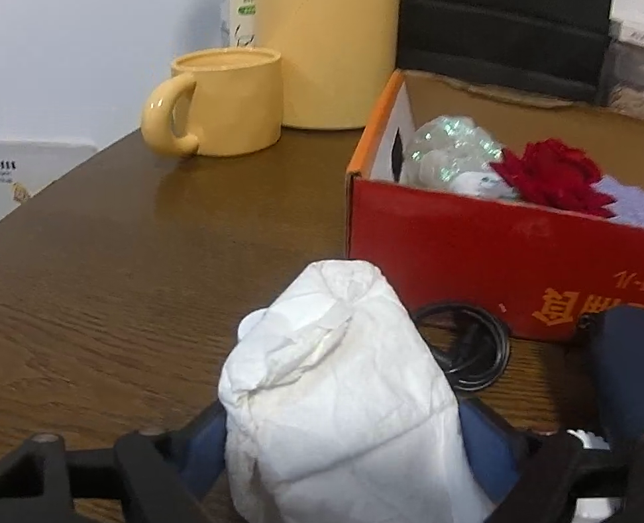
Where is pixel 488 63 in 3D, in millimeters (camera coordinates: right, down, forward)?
(187, -230, 512)

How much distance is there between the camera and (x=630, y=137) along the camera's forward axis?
35.5 centimetres

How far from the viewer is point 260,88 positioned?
15.25 inches

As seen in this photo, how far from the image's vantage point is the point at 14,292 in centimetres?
24.8

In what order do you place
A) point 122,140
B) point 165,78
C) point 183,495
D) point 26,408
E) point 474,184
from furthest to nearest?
point 165,78
point 122,140
point 474,184
point 26,408
point 183,495

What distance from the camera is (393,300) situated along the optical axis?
166 mm

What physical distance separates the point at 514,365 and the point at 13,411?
22.5 centimetres

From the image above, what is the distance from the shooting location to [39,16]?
30.22 inches

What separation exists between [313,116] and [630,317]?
0.347 metres

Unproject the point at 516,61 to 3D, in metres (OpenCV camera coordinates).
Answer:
(0.217, -0.231, 0.499)

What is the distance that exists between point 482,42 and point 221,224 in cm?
38.5

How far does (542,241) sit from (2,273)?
0.985 feet

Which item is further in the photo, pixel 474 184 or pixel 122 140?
pixel 122 140

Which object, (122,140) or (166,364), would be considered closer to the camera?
(166,364)

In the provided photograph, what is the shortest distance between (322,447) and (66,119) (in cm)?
97.5

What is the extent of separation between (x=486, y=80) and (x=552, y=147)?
0.356 meters

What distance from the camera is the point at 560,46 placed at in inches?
18.55

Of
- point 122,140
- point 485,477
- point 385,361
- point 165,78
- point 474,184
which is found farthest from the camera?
point 165,78

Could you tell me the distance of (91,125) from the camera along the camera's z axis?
34.12 inches

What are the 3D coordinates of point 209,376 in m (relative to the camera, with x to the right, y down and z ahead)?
(-0.048, 0.048, 0.203)

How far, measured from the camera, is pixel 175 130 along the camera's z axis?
1.292 feet

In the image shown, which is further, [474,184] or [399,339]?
[474,184]

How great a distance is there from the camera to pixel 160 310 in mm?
239
